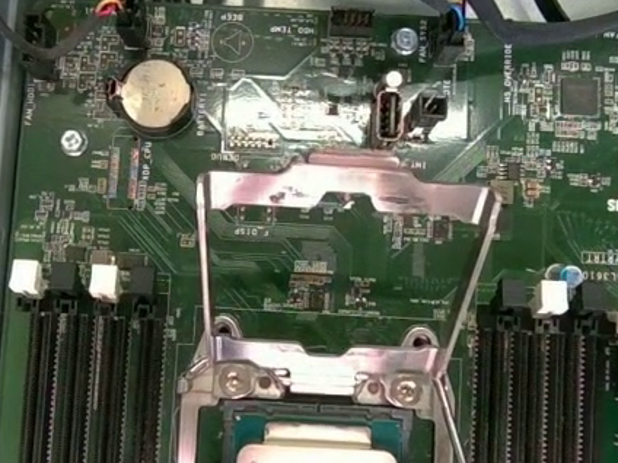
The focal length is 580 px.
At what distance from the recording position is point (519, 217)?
0.556 ft

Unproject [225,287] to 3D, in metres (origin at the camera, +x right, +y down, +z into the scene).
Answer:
(-0.024, 0.016, 0.162)

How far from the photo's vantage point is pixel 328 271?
16.4 cm

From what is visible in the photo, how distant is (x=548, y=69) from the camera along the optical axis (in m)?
0.175

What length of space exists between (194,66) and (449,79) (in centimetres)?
7.5

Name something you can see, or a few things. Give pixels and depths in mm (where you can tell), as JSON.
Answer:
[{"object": "socket", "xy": [248, 379], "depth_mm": 154}, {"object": "load plate", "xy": [344, 182]}]

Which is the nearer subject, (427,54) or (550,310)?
(550,310)

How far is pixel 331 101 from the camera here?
17.1 centimetres

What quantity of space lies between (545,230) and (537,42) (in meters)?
0.052

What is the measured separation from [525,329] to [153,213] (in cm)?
10.8

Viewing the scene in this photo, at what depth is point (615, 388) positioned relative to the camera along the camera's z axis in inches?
5.96

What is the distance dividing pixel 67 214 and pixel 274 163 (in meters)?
0.061

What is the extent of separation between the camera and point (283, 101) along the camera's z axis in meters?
0.170

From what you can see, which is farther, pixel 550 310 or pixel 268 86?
pixel 268 86

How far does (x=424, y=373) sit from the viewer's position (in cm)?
15.9

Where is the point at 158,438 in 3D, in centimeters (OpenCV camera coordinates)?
(-4.2, 5.7, 15.4)

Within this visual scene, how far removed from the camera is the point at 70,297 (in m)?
0.147
